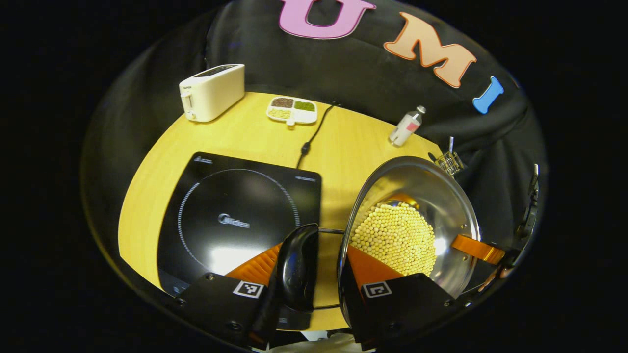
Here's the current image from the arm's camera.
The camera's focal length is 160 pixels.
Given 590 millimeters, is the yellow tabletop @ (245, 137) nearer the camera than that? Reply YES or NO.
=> YES
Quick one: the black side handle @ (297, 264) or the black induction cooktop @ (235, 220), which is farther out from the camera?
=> black induction cooktop
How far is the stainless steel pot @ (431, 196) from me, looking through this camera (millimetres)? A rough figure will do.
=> 189
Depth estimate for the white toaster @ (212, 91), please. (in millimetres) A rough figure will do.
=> 289
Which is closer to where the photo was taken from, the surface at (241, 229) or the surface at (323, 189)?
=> surface at (241, 229)
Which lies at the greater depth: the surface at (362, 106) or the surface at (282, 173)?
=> surface at (362, 106)
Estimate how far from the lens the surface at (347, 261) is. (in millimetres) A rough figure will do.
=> 98
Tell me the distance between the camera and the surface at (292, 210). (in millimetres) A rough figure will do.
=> 232
